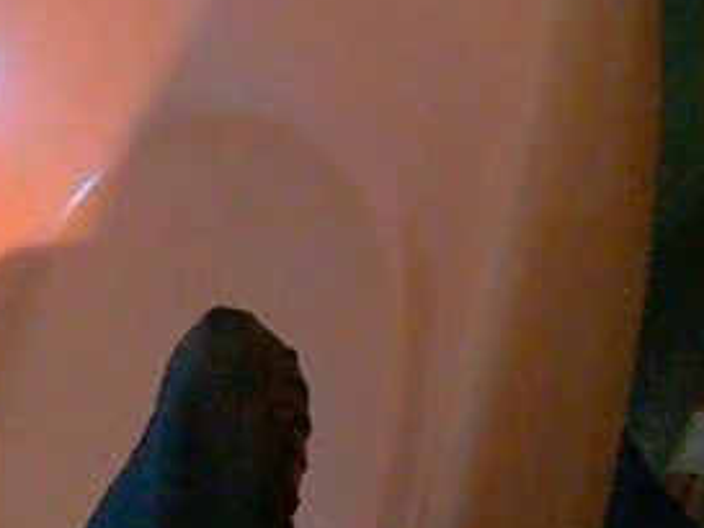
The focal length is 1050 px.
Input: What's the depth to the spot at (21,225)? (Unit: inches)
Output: 8.1 inches
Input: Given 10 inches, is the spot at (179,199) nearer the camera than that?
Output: Yes
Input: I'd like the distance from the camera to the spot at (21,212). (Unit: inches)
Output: 8.1 inches
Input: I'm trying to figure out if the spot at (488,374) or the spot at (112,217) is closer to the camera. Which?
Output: The spot at (488,374)
